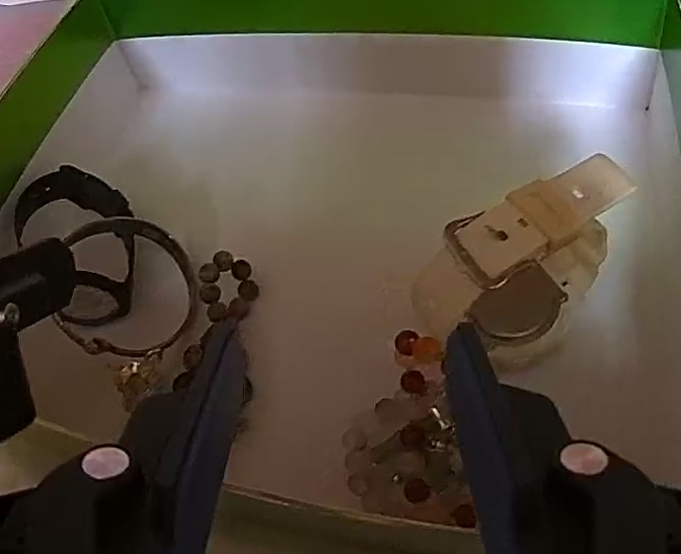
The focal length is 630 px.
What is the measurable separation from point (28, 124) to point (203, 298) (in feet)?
0.398

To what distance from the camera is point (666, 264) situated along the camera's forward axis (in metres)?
0.212

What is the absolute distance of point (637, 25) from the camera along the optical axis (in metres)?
0.224

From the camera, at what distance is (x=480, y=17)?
243mm

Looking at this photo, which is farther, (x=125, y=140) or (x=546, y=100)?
(x=125, y=140)

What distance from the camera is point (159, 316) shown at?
0.252 m

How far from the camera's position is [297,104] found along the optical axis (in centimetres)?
30.3

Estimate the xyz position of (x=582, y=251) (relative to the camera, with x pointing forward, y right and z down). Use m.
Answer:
(0.202, 0.082, -0.007)

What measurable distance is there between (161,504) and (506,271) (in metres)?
0.120

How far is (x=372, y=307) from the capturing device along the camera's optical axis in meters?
0.237

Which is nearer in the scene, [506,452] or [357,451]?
[506,452]

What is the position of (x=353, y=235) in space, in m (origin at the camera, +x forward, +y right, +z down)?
(0.256, 0.005, -0.017)

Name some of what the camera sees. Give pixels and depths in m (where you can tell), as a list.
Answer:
- cream watch (520, 265): 0.171 m
- mixed bead bracelet (408, 437)
- green-walled box (378, 0): 0.249 m

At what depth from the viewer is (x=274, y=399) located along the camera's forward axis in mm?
224

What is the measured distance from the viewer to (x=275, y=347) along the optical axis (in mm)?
235

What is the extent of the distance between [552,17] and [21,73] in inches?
9.31

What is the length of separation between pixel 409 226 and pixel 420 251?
0.013 metres

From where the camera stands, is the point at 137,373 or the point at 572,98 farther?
the point at 572,98
